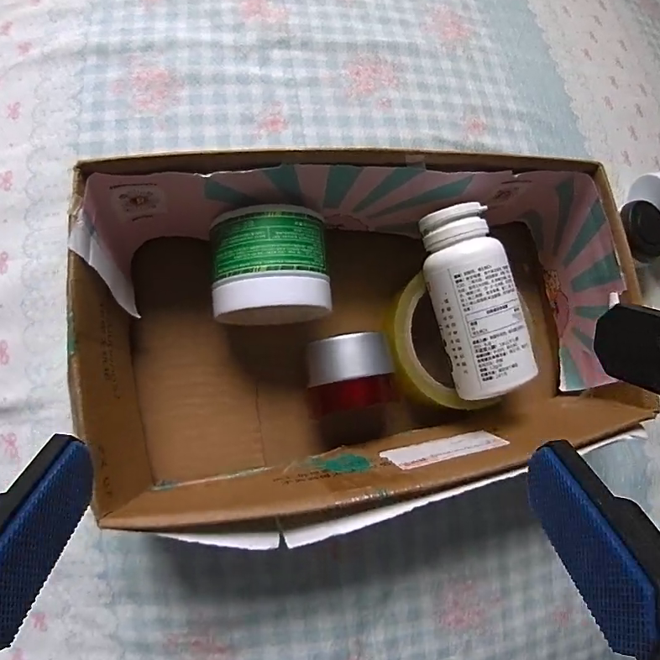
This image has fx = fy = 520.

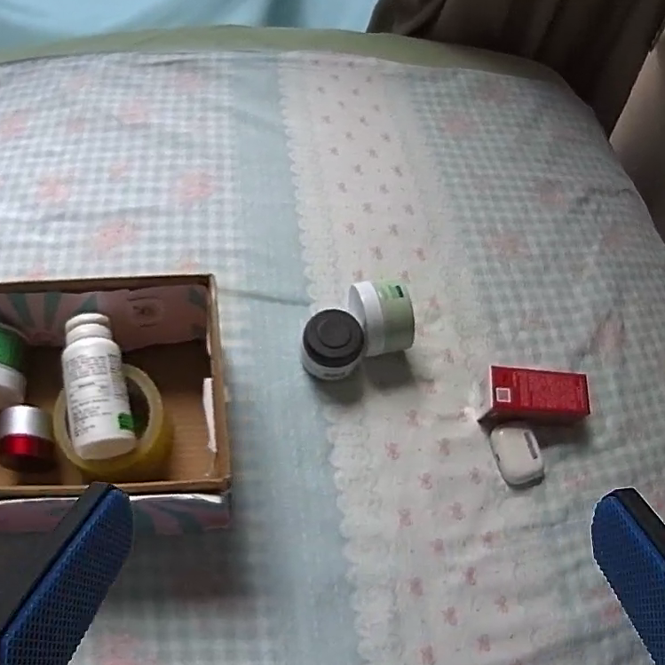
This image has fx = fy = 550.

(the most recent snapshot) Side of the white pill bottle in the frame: left.
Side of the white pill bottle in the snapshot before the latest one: right.
